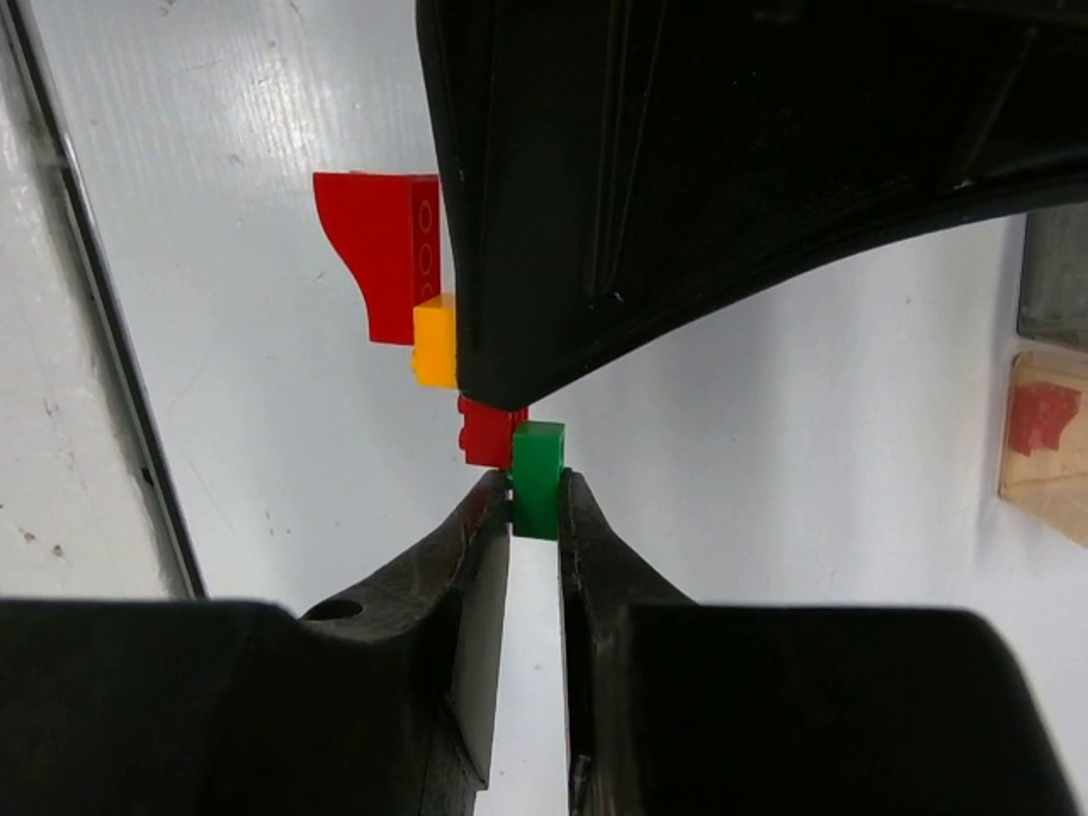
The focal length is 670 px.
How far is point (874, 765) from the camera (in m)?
0.029
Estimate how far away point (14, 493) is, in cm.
26.1
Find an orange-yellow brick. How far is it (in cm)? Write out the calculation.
Position in the image: (436, 315)
Edges: (432, 298), (434, 386)
Span in pixels = √((434 − 432)² + (386 − 298)²) = 88 px
True span ≈ 1.7 cm
Depth = focal length × true span / span in pixels = 670 × 1.7 / 88 = 12.9 cm
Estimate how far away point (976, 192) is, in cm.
7.1
